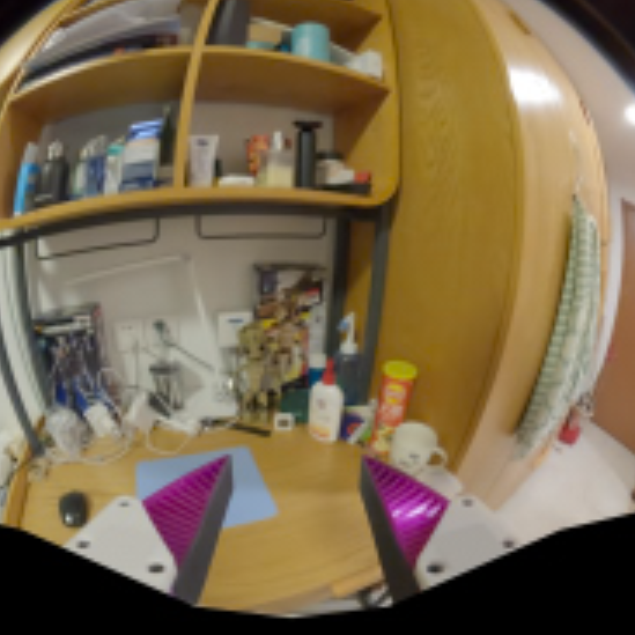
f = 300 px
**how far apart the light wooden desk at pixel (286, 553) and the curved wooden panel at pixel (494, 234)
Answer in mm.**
Roughly 633 millimeters.

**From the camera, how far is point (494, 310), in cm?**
Point (494, 310) sits about 45.2 centimeters away.

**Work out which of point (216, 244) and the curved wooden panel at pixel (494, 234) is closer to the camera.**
Going with the curved wooden panel at pixel (494, 234).

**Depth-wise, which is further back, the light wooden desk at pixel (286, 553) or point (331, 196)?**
That would be point (331, 196).

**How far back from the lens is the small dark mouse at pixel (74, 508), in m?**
0.330 meters from the camera.

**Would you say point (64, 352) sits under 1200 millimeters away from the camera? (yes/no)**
Yes.

